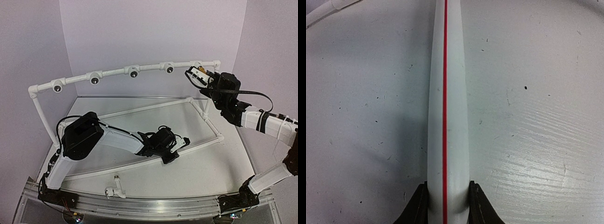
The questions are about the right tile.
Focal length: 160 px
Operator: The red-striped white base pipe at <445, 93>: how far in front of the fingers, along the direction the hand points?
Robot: 0.046 m more.
